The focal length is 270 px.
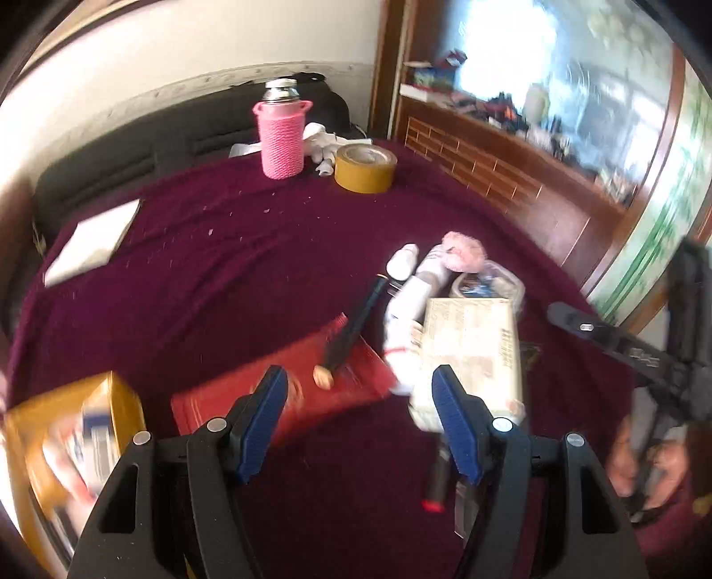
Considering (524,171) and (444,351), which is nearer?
(444,351)

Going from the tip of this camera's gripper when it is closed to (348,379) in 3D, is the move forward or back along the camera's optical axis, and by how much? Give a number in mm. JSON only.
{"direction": "forward", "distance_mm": 69}

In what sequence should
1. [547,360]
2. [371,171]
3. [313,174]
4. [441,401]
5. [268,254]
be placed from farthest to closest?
[313,174] > [371,171] > [268,254] > [547,360] > [441,401]

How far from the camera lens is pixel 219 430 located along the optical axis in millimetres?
67

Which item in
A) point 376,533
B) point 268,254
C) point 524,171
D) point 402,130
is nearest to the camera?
point 376,533

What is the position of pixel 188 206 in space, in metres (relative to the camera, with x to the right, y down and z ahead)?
(-0.279, -0.155, 0.370)

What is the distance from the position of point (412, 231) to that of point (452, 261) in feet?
0.391

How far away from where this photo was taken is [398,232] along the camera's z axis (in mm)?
360

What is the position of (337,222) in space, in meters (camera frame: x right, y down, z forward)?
(-0.026, -0.106, 0.361)

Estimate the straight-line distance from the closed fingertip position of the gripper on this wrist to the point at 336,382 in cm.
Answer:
7.2

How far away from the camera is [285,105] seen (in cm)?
34.1

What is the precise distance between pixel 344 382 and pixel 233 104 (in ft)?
4.642

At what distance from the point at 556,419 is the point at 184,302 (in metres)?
0.401

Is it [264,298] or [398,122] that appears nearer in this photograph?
[264,298]

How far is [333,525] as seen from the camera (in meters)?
0.140

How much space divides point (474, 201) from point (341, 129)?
1171 mm

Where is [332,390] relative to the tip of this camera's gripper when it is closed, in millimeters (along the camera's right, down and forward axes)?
(-18, 31, 59)

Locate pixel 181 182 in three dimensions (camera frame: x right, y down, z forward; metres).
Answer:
(-0.353, -0.237, 0.428)

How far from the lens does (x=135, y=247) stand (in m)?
0.301

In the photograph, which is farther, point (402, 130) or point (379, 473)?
point (402, 130)

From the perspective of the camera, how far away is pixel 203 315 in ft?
0.799

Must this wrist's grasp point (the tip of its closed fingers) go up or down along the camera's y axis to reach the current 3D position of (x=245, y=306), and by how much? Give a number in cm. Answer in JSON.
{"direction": "up", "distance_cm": 2.8}

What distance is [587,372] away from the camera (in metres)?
0.230

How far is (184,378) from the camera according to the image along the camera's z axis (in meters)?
0.198

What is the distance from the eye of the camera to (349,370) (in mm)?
205

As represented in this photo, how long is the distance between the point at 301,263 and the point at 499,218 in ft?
1.102

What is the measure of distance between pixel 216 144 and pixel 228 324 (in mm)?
1222
